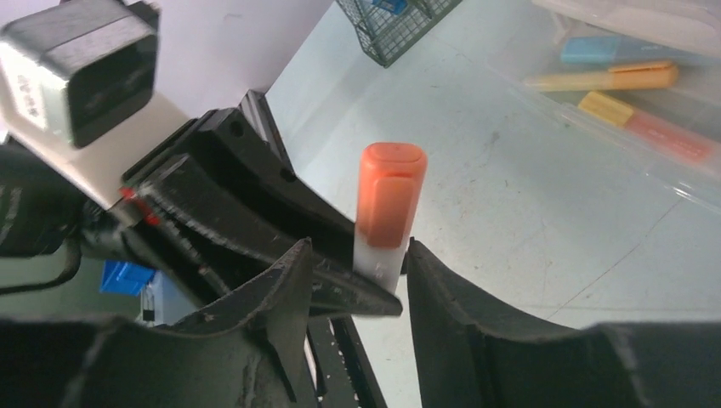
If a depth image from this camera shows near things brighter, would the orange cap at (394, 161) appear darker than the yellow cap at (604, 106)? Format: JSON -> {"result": "no"}
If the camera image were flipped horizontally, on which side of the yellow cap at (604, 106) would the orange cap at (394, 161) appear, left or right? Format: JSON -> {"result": "right"}
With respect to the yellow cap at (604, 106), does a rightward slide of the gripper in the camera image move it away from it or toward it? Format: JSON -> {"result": "toward it"}
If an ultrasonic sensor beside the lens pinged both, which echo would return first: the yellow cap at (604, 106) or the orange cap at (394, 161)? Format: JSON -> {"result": "the orange cap"}
